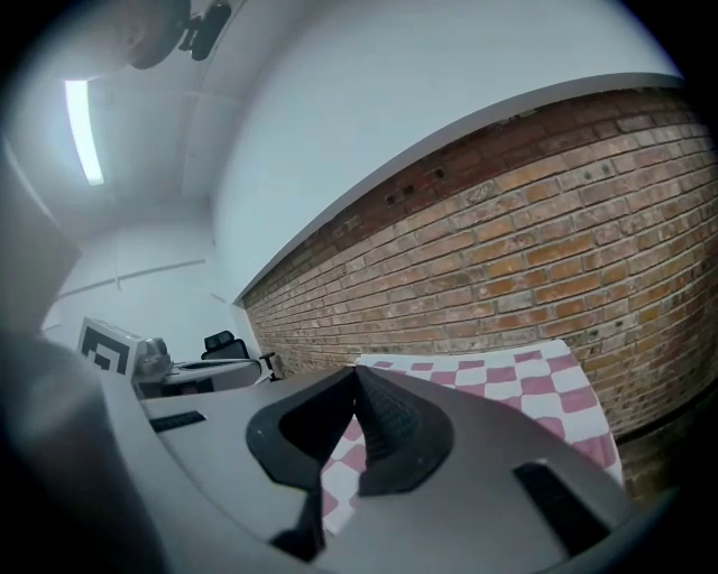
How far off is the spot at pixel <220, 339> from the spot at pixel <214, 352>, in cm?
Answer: About 17.6 cm.
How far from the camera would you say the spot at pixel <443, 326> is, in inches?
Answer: About 22.3 in.
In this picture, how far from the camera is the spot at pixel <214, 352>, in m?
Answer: About 1.419 m.
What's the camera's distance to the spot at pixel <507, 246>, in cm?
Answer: About 39.6 cm.
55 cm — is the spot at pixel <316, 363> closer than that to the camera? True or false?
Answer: False.
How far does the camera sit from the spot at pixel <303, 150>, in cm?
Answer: About 60.5 cm.
